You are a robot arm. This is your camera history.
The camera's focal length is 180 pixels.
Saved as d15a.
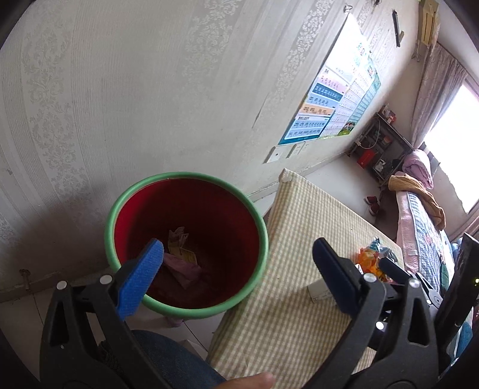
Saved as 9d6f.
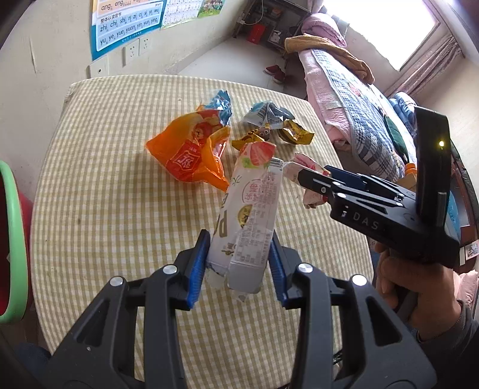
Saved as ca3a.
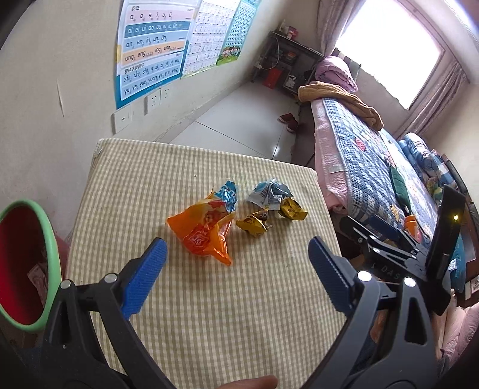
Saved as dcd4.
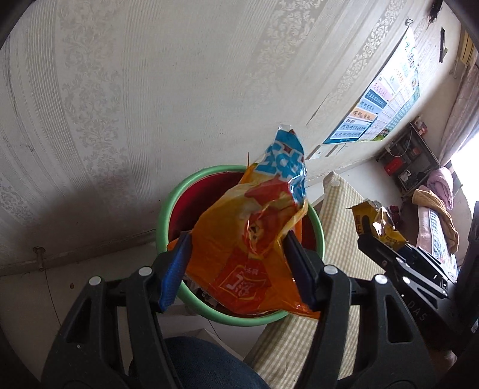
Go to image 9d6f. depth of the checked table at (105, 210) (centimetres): 16.7
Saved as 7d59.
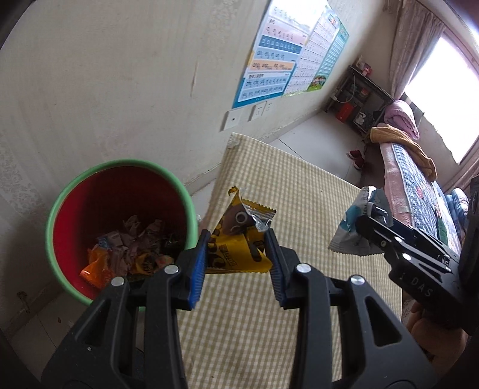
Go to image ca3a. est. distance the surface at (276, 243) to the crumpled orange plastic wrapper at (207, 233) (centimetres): 14.0
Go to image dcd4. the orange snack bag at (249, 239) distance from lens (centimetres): 10.1
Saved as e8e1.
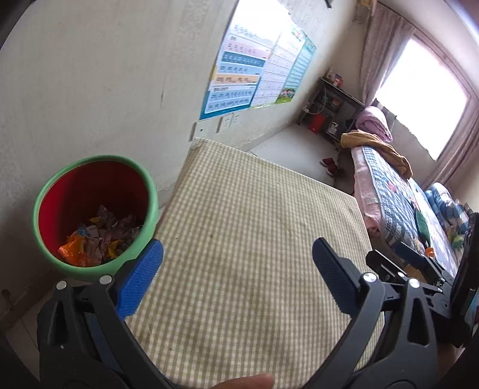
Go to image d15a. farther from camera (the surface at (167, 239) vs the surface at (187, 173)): surface at (167, 239)
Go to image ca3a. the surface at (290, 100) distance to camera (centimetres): 206.0
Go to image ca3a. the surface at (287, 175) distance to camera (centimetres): 45.5
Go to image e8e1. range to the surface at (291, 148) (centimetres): 171.0
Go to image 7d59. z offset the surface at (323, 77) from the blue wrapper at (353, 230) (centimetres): 99.2
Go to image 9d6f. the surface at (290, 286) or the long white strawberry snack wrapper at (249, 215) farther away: long white strawberry snack wrapper at (249, 215)
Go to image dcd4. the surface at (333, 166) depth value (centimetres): 103.0
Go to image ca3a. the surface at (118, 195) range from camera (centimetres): 27.9
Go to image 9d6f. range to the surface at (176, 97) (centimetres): 27.4
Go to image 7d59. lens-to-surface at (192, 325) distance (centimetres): 18.6
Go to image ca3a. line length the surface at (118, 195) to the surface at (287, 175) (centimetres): 38.4
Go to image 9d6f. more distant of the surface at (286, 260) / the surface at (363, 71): surface at (363, 71)
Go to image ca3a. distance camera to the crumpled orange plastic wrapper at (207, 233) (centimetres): 26.6
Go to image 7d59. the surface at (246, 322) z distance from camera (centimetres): 20.6
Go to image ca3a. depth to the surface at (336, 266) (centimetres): 7.6
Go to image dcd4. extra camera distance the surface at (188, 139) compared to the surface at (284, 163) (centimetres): 20.8
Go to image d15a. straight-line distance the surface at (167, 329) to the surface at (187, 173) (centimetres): 56.5
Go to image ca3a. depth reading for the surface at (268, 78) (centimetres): 201.4
